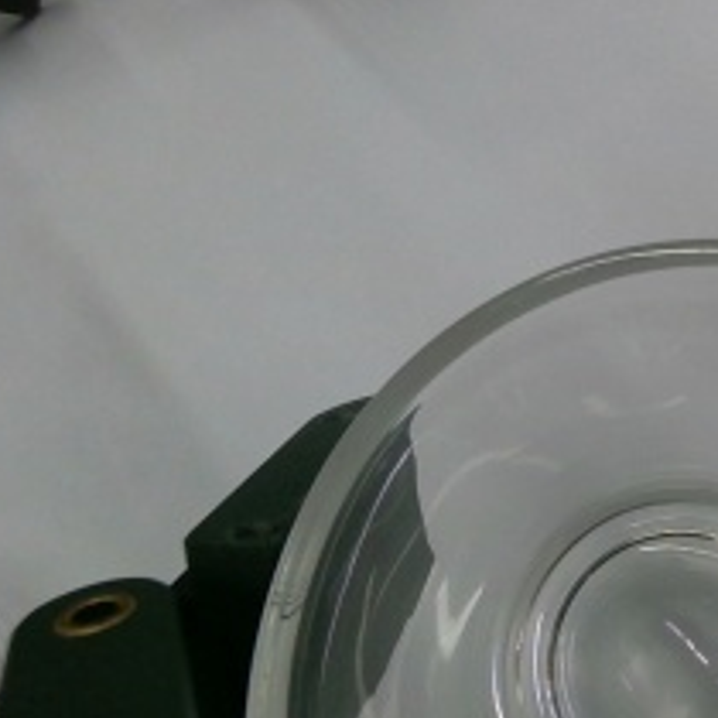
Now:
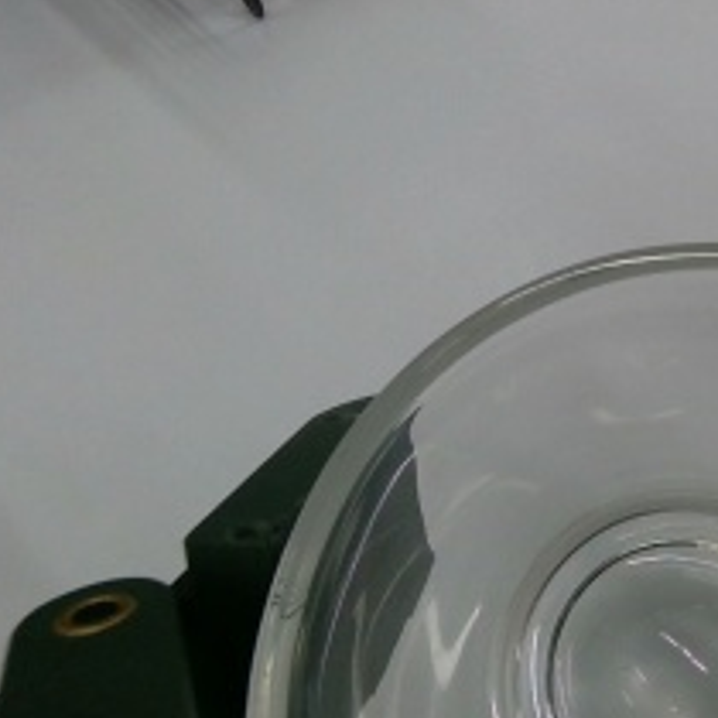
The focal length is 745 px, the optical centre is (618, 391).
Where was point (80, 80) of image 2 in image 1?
[251, 9]
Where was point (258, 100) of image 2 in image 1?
[421, 39]
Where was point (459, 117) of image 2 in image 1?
[619, 68]
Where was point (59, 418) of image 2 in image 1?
[235, 331]
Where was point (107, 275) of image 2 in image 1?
[278, 198]
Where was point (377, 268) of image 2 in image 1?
[538, 210]
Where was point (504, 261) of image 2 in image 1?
[663, 212]
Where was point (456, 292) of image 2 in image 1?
[615, 239]
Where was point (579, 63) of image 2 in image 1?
out of view
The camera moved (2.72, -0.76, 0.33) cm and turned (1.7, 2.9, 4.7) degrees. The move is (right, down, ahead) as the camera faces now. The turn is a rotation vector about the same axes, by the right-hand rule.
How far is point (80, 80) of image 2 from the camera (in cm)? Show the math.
Match in image 1: (251, 9)
Lens distortion: small
Corrected for the turn = (251, 9) rotated by (-1.7, -2.9, -4.7) degrees = (179, 60)
Shift in x = 179 − 80 = 99 px
Pixels from centre = 179 − 618 = -439 px
Depth = (focal length × move right − pixels from centre × move ahead) / shift = (745 × 2.72 − (-439) × 0.33) / 99 = (2026.4 − (-144.87)) / 99 = 2171.27 / 99 = 21.9 cm
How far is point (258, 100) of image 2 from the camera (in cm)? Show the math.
Match in image 1: (421, 39)
Lens distortion: small
Corrected for the turn = (421, 39) rotated by (-1.7, -2.9, -4.7) degrees = (355, 79)
Shift in x = 355 − 258 = 97 px
Pixels from centre = 355 − 618 = -263 px
Depth = (focal length × move right − pixels from centre × move ahead) / shift = (745 × 2.72 − (-263) × 0.33) / 97 = (2026.4 − (-86.79)) / 97 = 2113.19 / 97 = 21.8 cm
